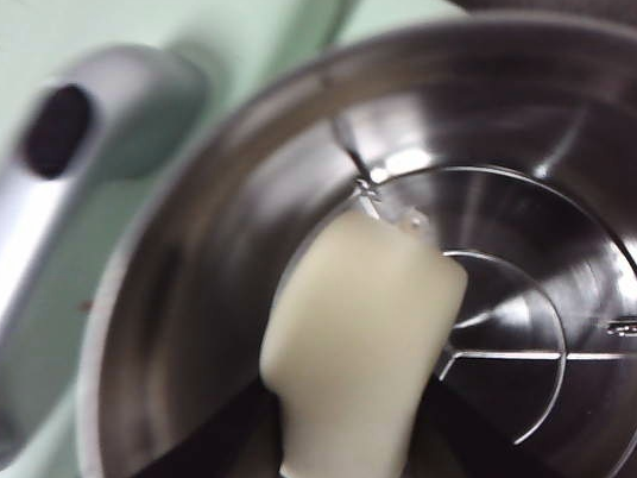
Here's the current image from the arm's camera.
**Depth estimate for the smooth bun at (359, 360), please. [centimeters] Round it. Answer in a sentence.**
The smooth bun at (359, 360) lies at roughly 9 cm from the camera.

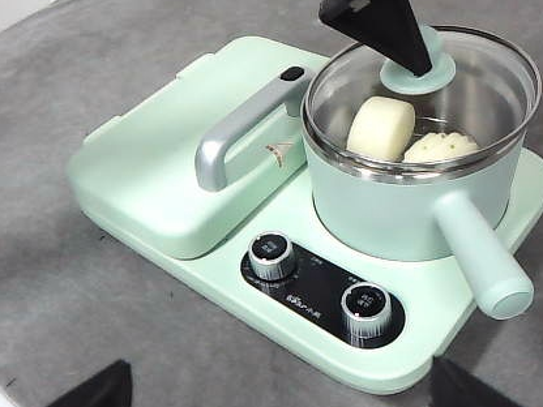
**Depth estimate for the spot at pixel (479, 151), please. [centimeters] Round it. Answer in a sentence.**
The spot at pixel (479, 151) lies at roughly 37 cm from the camera.

